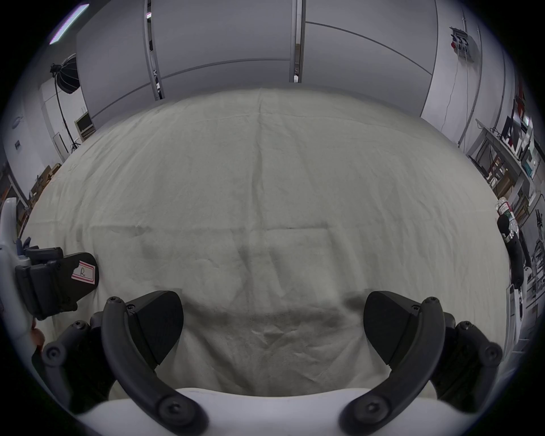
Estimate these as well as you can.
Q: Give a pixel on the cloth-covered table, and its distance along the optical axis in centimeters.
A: 265,165, 14.0 cm
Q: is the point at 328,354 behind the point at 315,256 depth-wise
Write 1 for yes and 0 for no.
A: 0
